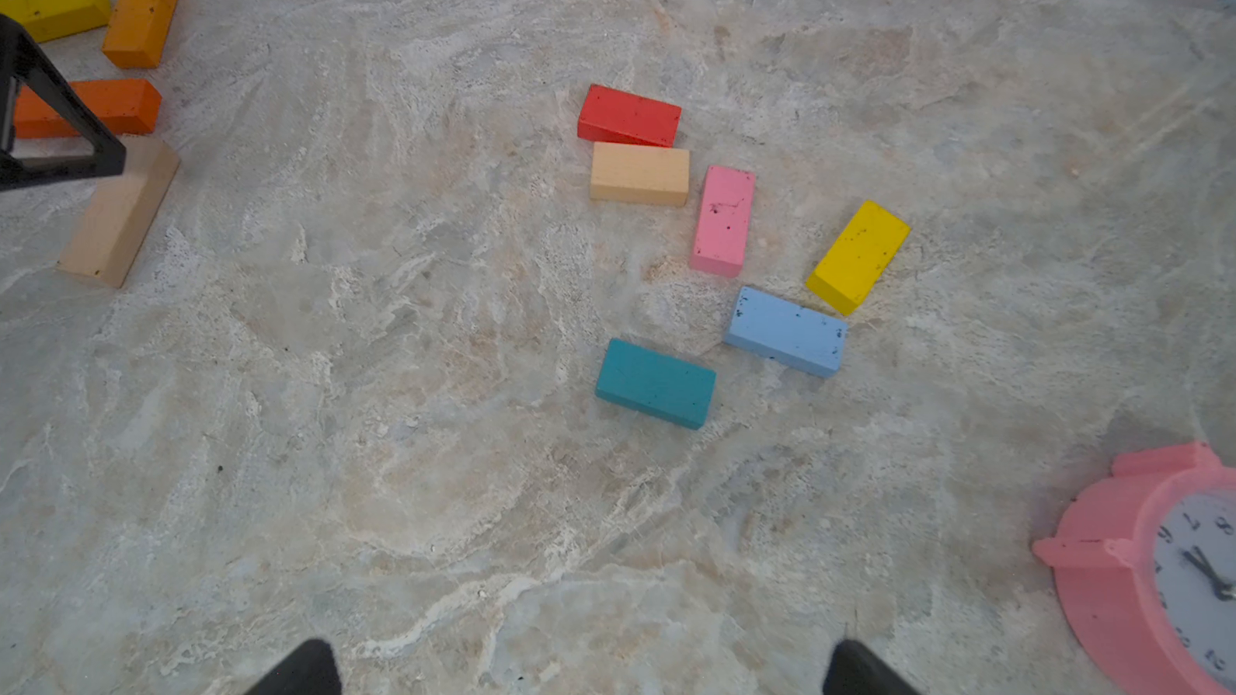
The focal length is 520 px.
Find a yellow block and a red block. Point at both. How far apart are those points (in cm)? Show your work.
Yellow block: pixel (875, 234), depth ~ 30.6 cm
Red block: pixel (621, 117), depth ~ 33.0 cm
Offset in the image plane ~ 16.5 cm
Depth offset = 33.0 - 30.6 = 2.4 cm
Distance = sqrt(offset in the image plane**2 + depth offset**2) = sqrt(16.5**2 + 2.4**2) = 16.7 cm
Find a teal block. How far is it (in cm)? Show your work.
Pixel: (652, 383)
Edges: (602, 366), (709, 402)
Size in pixels = sqrt((709 - 602)**2 + (402 - 366)**2) = 113 px
Physical size ~ 6.0 cm
Depth = focal length * physical size / size in pixels = 520 * 6.0 / 113 = 27.6 cm
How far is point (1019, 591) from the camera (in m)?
0.264
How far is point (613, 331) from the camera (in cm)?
30.2
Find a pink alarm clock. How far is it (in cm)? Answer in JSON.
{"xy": [1206, 577], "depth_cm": 24.4}
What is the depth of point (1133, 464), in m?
0.271
